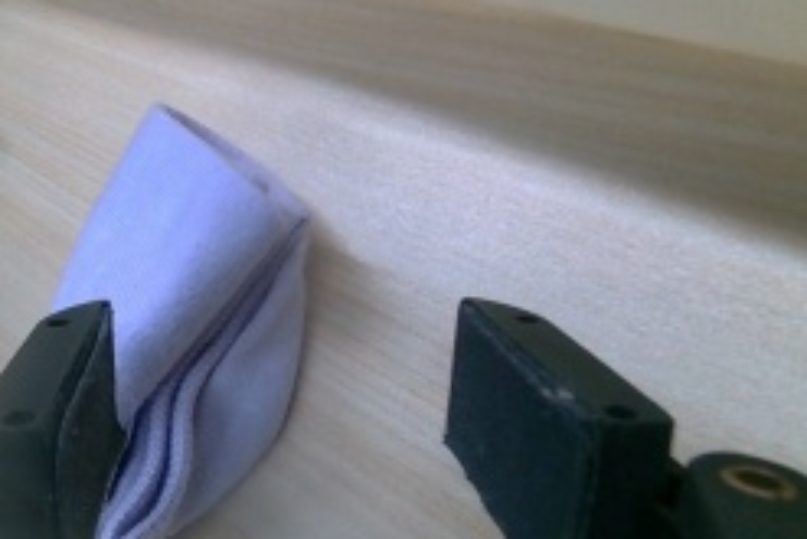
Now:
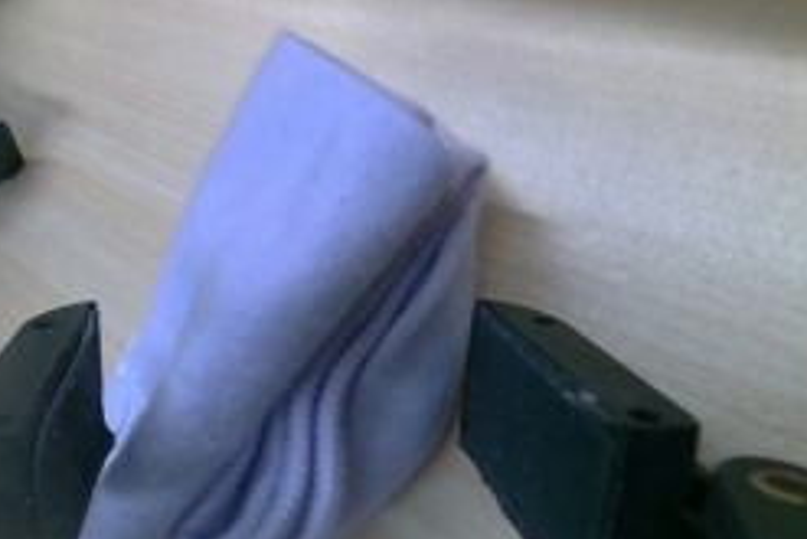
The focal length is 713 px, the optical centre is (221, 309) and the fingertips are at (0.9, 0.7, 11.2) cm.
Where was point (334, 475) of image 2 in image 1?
[184, 458]
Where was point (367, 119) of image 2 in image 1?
[218, 182]
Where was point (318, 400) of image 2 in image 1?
[174, 400]
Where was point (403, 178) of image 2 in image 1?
[243, 229]
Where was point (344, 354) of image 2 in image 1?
[196, 364]
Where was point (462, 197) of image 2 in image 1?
[291, 241]
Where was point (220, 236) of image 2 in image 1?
[103, 269]
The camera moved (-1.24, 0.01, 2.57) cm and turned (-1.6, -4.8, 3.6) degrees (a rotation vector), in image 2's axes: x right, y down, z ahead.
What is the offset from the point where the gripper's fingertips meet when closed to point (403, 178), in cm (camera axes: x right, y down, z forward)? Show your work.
Match in image 1: (243, 229)
Lens distortion: small
Corrected for the turn = (243, 229) rotated by (1.6, 4.8, -3.6) degrees = (297, 205)
Shift in x = 297 - 403 = -106 px
Pixels from centre = 297 - 221 = 76 px
Depth = (focal length × move right - pixels from centre × move ahead) / shift = (713 × (-1.24) - 76 × 2.57) / (-106) = (-884.12 - 195.32) / (-106) = -1079.44 / (-106) = 10.2 cm
Right of the camera = (x - centre x) × depth / focal length = (403 - 221) × 10.2 / 713 = 2.6 cm
Down from the camera = (y - centre y) × depth / focal length = (178 - 309) × 10.2 / 713 = -1.9 cm
Offset = (right, down, depth) - fingertips = (2.6, -1.9, 10.2) - (0.9, 0.7, 11.2) = (1.7, -2.6, -1.0) cm
Between the fingers? no
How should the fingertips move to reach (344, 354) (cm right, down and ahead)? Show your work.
Match in image 1: (196, 364)
Lens distortion: small
Corrected for the turn = (196, 364) rotated by (1.6, 4.8, -3.6) degrees = (259, 344)
Shift in x = 259 - 344 = -85 px
Pixels from centre = 259 - 221 = 38 px
Depth = (focal length × move right - pixels from centre × move ahead) / shift = (713 × (-1.24) - 38 × 2.57) / (-85) = (-884.12 - 97.66) / (-85) = -981.78 / (-85) = 11.6 cm
Right of the camera = (x - centre x) × depth / focal length = (344 - 221) × 11.6 / 713 = 2.0 cm
Down from the camera = (y - centre y) × depth / focal length = (354 - 309) × 11.6 / 713 = 0.7 cm
Offset = (right, down, depth) - fingertips = (2.0, 0.7, 11.6) - (0.9, 0.7, 11.2) = (1.1, 0.0, 0.4) cm
Between the fingers? yes
